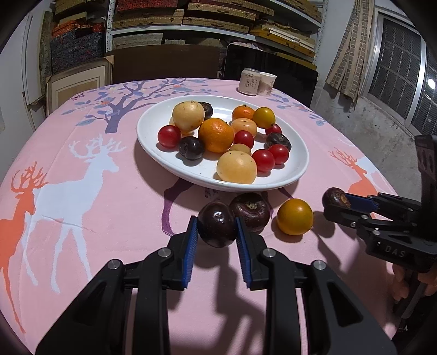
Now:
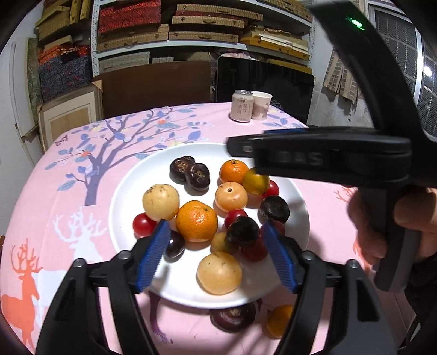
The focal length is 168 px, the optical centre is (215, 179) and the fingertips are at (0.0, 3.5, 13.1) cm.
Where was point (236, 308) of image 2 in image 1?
[252, 203]
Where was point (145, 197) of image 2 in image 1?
[178, 106]
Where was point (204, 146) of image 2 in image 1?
[219, 98]
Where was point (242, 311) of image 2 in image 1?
[259, 205]
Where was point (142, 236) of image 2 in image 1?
[166, 143]
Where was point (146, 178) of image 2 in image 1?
[168, 112]
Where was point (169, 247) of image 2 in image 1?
[192, 149]
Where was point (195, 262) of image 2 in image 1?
[212, 167]
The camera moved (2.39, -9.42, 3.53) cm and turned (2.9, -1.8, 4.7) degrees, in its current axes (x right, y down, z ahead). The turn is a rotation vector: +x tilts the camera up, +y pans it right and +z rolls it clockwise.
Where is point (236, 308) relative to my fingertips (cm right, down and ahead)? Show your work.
Match in image 1: (252, 203)
Lens distortion: too large to triangulate
Depth ≈ 12.3 cm
Right of the camera ≈ 1.9 cm
Down from the camera ≈ 12.1 cm
From the fingertips = (right, down, depth) - fingertips = (1.9, 12.1, 12.3) - (0.0, 3.5, 13.1) = (1.9, 8.6, -0.8) cm
If I closed now, would that point be between the fingertips? no
